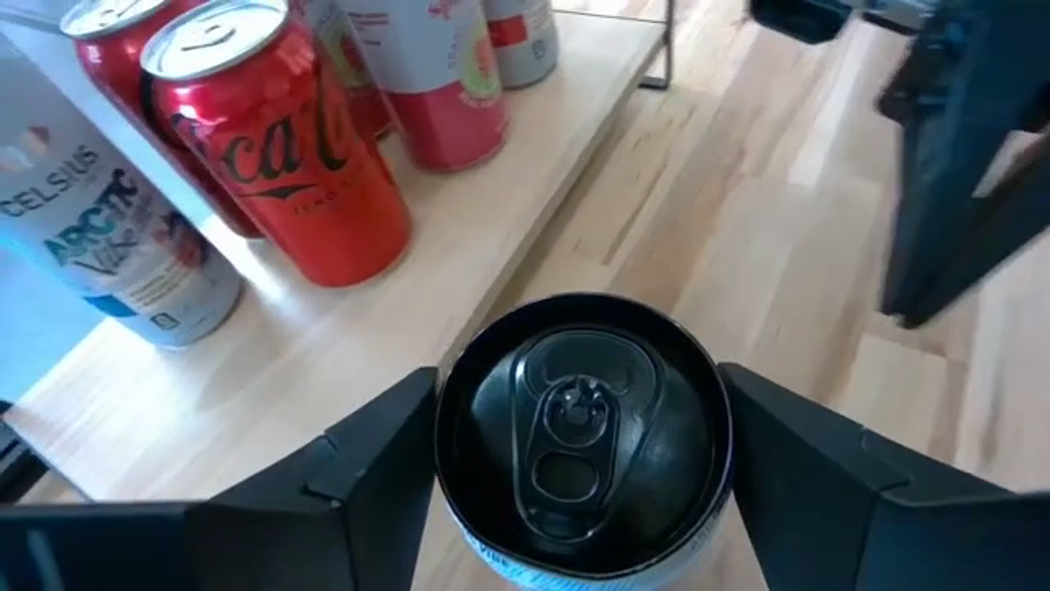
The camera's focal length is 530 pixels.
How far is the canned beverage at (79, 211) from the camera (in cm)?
19.9
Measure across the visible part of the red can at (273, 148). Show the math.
Actual size ≈ 6.0 cm
Endpoints: (228, 188), (342, 88)
Size in pixels = √((342 − 228)² + (188 − 88)²) = 152 px
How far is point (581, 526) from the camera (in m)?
0.084
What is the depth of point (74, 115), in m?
0.201
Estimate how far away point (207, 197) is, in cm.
27.1
